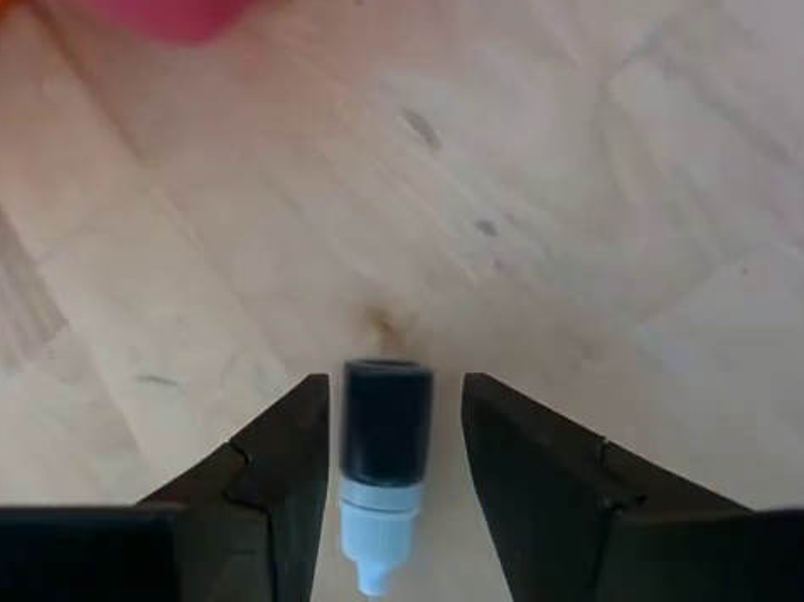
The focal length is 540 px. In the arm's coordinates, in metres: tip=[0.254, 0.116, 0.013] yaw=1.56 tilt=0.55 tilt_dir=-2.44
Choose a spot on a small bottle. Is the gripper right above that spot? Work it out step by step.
Small bottle: at (386, 424)
Going straight down, the gripper lands at: (393, 393)
Error right in the picture ≈ -0.001 m
Error up in the picture ≈ -0.005 m
Picture right, in the arm's axes = (cos(yaw), sin(yaw)) = (cos(1.56), sin(1.56)) = (0.011, 1.000)
Picture up, in the arm's axes = (-sin(yaw), cos(yaw)) = (-1.000, 0.011)
Move = error right · picture right + error up · picture up = -0.001 · (0.011, 1.000) + (-0.005) · (-1.000, 0.011) = (0.005, -0.001) m
Target = tip + move = (0.254, 0.116) + (0.005, -0.001) = (0.259, 0.115) m
Distance to move = √(0.005² + (-0.001)²) = 0.005 m
Lined up (within 0.02 m)? 0.005 < 0.02, so yes
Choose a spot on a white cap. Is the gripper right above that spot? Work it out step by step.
White cap: at (364, 535)
Going straight down, the gripper lands at: (393, 393)
Error right in the picture ≈ -0.006 m
Error up in the picture ≈ -0.028 m
Picture right, in the arm's axes = (cos(yaw), sin(yaw)) = (cos(1.56), sin(1.56)) = (0.011, 1.000)
Picture up, in the arm's axes = (-sin(yaw), cos(yaw)) = (-1.000, 0.011)
Move = error right · picture right + error up · picture up = -0.006 · (0.011, 1.000) + (-0.028) · (-1.000, 0.011) = (0.028, -0.006) m
Target = tip + move = (0.254, 0.116) + (0.028, -0.006) = (0.282, 0.110) m
Distance to move = √(0.028² + (-0.006)²) = 0.029 m
Lined up (within 0.02 m)? 0.029 ≥ 0.02, so no
